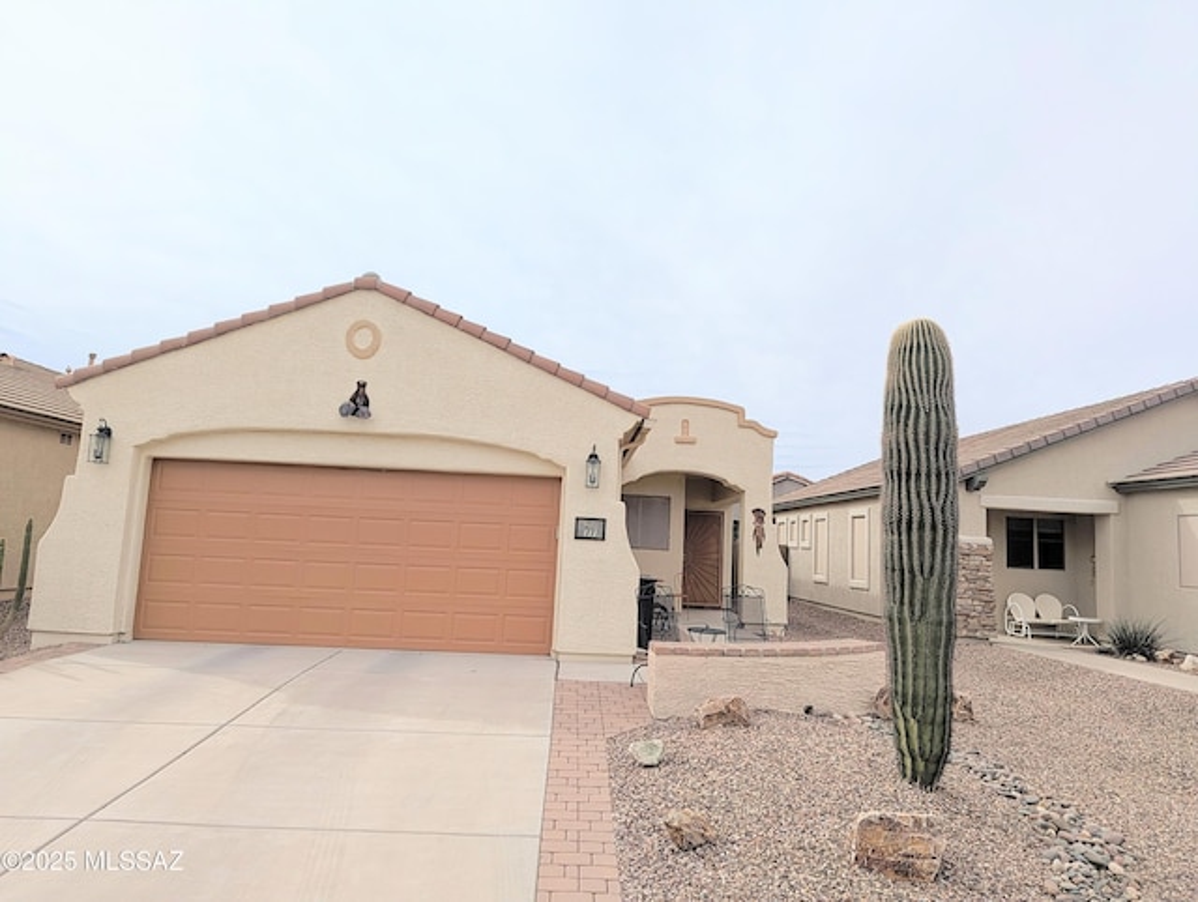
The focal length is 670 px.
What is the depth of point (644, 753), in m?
5.182
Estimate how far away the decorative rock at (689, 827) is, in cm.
378.7
